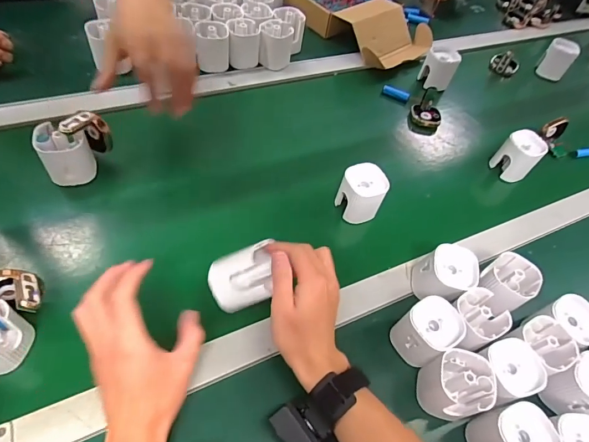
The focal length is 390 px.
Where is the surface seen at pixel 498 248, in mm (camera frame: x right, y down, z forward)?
(293, 40, 555)

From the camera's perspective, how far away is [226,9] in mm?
716

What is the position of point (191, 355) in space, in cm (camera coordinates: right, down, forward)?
(-9.1, 11.8, 34.1)

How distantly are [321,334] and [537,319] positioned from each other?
25.6 centimetres

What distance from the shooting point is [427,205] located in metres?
0.59

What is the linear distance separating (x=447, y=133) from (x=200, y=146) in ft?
1.47

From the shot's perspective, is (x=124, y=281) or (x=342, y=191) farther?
(x=342, y=191)

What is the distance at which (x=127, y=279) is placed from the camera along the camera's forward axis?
322mm

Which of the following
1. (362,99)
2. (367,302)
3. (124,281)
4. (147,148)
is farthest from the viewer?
(362,99)

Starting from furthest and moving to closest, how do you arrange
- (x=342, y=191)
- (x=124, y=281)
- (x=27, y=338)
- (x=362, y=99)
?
(x=362, y=99), (x=342, y=191), (x=27, y=338), (x=124, y=281)

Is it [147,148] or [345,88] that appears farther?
[345,88]

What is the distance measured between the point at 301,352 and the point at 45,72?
614 mm

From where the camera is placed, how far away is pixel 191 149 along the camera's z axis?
68.8 cm

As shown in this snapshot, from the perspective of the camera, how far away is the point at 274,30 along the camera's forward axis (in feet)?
2.30

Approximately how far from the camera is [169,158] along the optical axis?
0.67 metres

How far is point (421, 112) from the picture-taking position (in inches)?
28.45

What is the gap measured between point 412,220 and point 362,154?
155mm

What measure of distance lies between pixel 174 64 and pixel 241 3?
35.7 cm

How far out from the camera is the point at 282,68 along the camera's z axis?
2.460ft

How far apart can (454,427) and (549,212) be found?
38.9cm

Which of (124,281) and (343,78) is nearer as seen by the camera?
(124,281)

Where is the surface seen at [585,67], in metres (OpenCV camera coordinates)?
(0.794, -0.418, 1.063)

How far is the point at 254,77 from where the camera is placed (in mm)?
723
